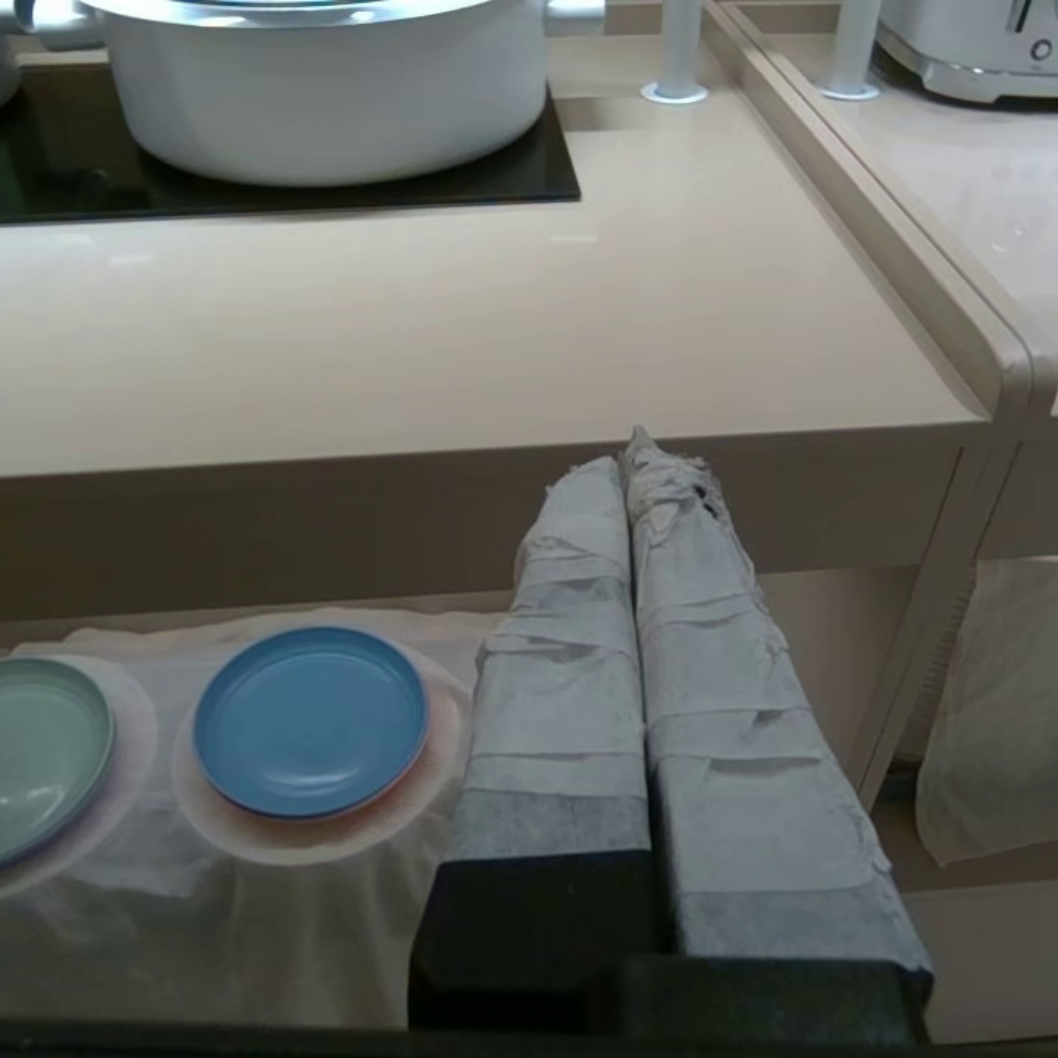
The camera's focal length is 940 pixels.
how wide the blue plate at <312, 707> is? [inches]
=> 7.6 in
